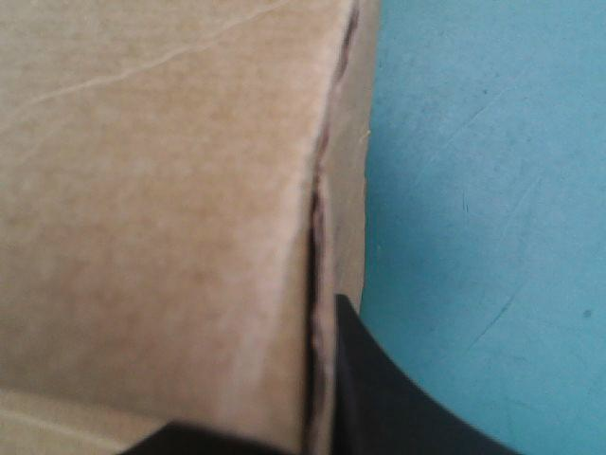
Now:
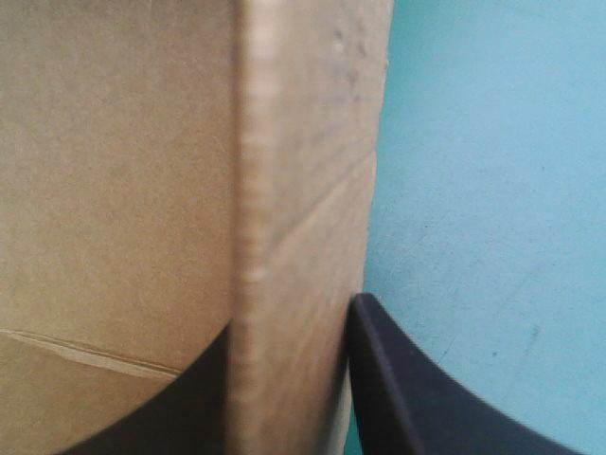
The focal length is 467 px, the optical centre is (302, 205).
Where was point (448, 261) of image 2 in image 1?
[520, 154]
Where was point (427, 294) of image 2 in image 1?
[479, 214]
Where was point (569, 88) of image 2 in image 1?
out of view
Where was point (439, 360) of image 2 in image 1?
[492, 320]
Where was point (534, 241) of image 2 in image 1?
out of view
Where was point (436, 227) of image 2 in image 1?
[502, 93]
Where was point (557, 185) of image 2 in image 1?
out of view
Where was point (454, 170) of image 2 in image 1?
out of view
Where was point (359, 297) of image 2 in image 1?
on the gripper
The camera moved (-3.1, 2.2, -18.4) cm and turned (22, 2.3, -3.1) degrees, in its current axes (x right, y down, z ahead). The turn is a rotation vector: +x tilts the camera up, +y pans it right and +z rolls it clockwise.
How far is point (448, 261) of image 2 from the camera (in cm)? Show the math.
Same point in image 1: (520, 154)
Lens distortion: small
Without the rotation = (520, 154) rotated by (-22, -2.3, 3.1) degrees = (503, 348)
Parallax in y = 348 - 261 = 87 px
Pixels from centre = 348 - 205 = 143 px
Depth = (focal length · move down - pixels from centre · move ahead) / parallax = (467 · 2.2 - 143 · (-18.4)) / 87 = (1027.4 - (-2631.2)) / 87 = 3658.6 / 87 = 42.1 cm
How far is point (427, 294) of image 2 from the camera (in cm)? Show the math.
Same point in image 1: (479, 214)
Lens distortion: small
Without the rotation = (479, 214) rotated by (-22, -2.3, 3.1) degrees = (467, 413)
Parallax in y = 413 - 294 = 119 px
Pixels from centre = 413 - 205 = 208 px
Depth = (focal length · move down - pixels from centre · move ahead) / parallax = (467 · 2.2 - 208 · (-18.4)) / 119 = (1027.4 - (-3827.2)) / 119 = 4854.6 / 119 = 40.8 cm
